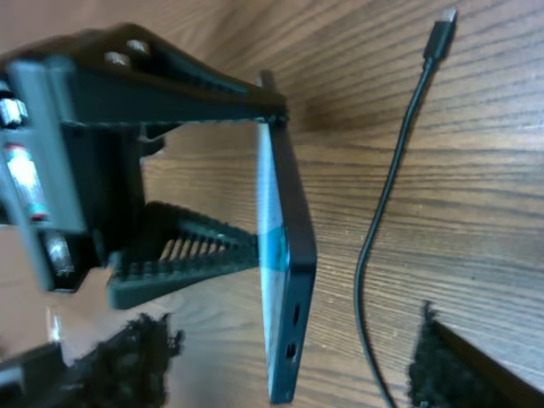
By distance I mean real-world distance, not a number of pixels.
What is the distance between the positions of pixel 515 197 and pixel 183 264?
0.176m

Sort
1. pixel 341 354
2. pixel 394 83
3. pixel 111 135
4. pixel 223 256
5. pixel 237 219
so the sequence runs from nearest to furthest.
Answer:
1. pixel 111 135
2. pixel 223 256
3. pixel 394 83
4. pixel 341 354
5. pixel 237 219

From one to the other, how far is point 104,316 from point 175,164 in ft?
1.194

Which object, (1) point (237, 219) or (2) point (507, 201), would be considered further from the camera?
(1) point (237, 219)

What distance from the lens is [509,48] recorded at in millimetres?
179

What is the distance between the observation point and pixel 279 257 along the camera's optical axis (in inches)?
4.02

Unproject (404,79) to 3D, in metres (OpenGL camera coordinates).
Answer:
(0.081, 0.076, -0.219)

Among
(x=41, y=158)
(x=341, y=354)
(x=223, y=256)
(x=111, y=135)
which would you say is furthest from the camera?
(x=341, y=354)

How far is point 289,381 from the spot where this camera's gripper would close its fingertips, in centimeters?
2.9

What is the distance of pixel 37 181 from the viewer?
0.138 meters

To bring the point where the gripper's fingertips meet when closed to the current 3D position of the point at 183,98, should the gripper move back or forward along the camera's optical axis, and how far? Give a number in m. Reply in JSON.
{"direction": "forward", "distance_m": 0.037}

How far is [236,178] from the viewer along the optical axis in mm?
342

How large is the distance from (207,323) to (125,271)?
9.95 inches

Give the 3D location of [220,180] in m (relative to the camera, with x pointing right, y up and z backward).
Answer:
(-0.049, 0.023, -0.359)

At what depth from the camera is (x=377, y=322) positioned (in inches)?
10.16

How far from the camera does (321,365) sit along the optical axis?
11.92 inches

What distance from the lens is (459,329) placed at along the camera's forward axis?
218 mm

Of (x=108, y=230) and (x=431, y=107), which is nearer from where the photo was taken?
(x=108, y=230)

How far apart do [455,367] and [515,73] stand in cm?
17.1

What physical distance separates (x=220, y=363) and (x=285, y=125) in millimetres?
338

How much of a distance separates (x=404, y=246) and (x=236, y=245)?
0.111 meters

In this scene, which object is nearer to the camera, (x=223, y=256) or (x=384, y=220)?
(x=223, y=256)

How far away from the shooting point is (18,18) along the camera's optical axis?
0.709 meters

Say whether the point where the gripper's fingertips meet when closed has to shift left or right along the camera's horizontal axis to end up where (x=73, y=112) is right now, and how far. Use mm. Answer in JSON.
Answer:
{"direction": "left", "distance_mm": 70}

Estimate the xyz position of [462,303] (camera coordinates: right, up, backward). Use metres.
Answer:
(0.115, -0.060, -0.214)

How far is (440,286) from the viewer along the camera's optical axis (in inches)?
8.75

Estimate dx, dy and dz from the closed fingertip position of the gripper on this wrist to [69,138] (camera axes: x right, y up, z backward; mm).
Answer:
(-76, 57, -38)
